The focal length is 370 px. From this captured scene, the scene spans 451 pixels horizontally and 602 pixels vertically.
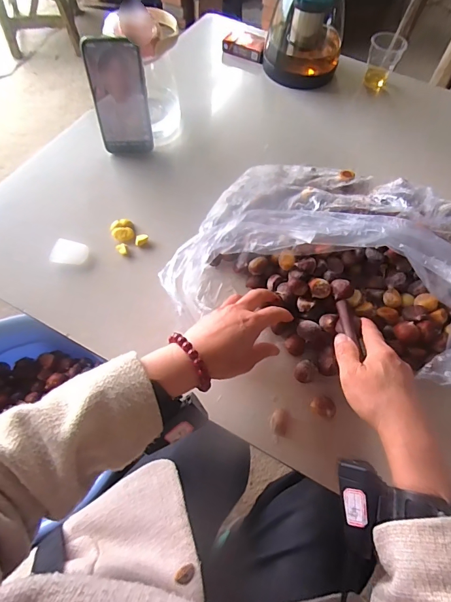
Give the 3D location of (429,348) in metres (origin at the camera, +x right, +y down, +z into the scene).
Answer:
(0.244, 0.057, 0.442)

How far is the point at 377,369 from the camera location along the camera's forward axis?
13.49 inches

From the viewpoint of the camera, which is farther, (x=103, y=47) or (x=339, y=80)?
(x=339, y=80)

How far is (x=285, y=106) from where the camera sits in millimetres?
719

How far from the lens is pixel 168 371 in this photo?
1.111ft

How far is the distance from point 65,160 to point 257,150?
0.327 metres

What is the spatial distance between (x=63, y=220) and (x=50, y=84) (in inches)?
58.74

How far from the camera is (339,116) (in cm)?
71.7

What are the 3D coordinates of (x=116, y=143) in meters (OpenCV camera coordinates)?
(-0.179, -0.259, 0.608)

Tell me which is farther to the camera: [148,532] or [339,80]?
[339,80]

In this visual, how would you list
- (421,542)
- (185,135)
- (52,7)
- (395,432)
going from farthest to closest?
(52,7) → (185,135) → (395,432) → (421,542)

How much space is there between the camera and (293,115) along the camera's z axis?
70.8cm

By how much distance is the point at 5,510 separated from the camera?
10.60 inches

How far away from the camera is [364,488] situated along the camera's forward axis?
31.0 centimetres

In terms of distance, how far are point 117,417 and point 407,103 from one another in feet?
2.615

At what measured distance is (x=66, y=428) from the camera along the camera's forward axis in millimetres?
291

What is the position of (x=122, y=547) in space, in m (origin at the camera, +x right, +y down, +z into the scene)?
(-0.123, 0.293, 0.440)

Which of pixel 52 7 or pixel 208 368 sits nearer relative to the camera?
pixel 208 368

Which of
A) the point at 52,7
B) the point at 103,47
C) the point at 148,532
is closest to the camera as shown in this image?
the point at 148,532

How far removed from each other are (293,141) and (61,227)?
43.3cm

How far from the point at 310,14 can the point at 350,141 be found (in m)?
0.238

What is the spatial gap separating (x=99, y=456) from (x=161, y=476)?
210 mm

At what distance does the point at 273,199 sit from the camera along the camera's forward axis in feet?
1.666
